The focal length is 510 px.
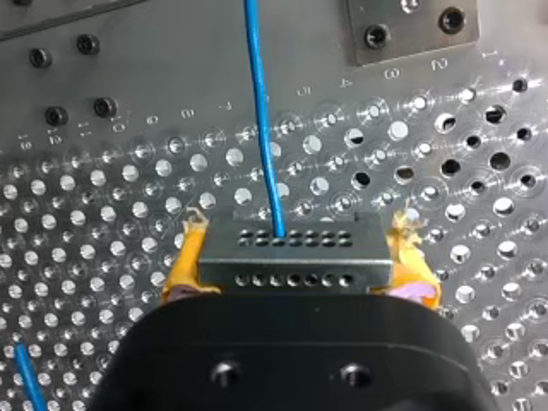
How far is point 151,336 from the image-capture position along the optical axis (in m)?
0.081

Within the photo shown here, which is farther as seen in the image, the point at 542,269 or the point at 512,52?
the point at 542,269

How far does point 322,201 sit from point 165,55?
104 mm

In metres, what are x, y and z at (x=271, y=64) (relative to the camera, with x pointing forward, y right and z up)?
(0.240, -0.001, 0.065)

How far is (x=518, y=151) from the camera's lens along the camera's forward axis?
220mm

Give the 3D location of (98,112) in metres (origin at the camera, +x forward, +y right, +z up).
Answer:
(0.269, -0.089, 0.047)

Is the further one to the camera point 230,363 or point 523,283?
point 523,283

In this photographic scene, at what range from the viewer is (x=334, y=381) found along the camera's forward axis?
71 millimetres

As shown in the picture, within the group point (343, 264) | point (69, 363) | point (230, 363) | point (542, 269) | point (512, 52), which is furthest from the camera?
point (69, 363)

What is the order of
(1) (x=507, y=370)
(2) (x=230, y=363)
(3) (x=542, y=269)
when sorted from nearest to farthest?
(2) (x=230, y=363) < (3) (x=542, y=269) < (1) (x=507, y=370)

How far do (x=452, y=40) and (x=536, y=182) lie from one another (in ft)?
0.237

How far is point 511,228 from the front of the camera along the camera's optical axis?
0.764 feet

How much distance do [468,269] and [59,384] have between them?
25.8 cm

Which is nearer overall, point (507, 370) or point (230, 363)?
point (230, 363)

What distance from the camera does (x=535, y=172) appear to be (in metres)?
0.221

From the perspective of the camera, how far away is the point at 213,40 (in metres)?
0.245

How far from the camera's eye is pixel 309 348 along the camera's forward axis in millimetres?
76

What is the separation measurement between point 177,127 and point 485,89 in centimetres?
14.5

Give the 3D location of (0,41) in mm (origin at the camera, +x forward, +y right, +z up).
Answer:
(280, -143, 85)

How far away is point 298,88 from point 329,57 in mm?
20

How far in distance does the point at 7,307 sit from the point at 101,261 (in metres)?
0.083

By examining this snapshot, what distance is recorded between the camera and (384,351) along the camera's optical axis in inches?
2.96

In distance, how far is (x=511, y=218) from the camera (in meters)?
0.231
